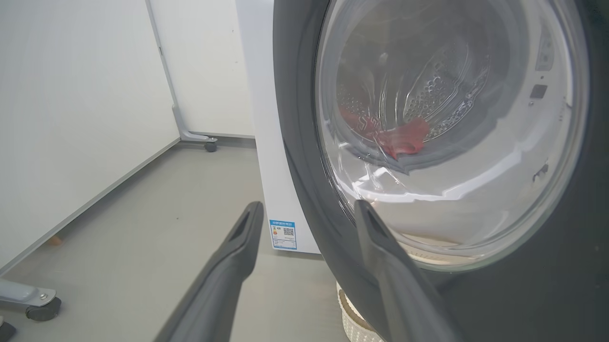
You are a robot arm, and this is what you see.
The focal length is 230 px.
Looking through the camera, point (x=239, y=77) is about 99.4cm away.
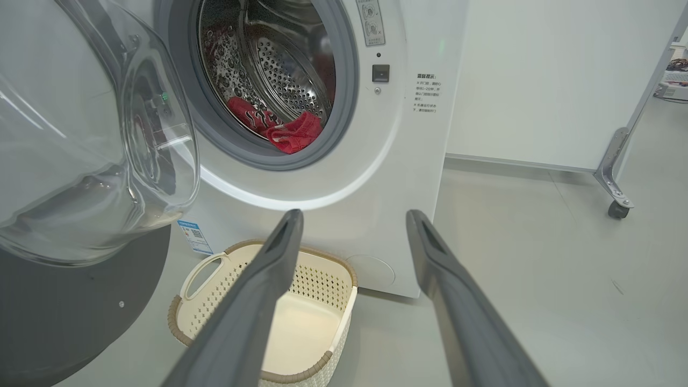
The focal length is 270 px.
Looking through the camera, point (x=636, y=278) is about 58.4cm away.
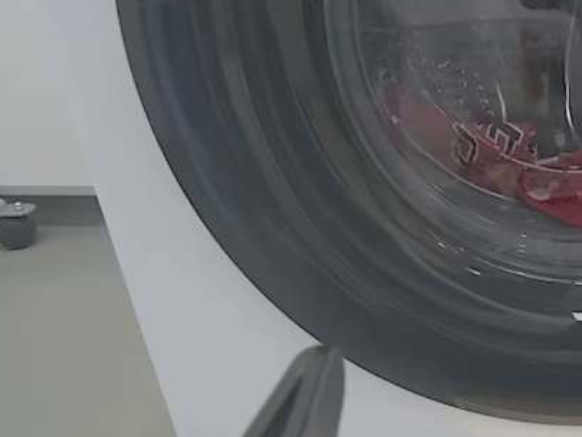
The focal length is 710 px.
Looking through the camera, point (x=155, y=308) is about 46.2cm away.
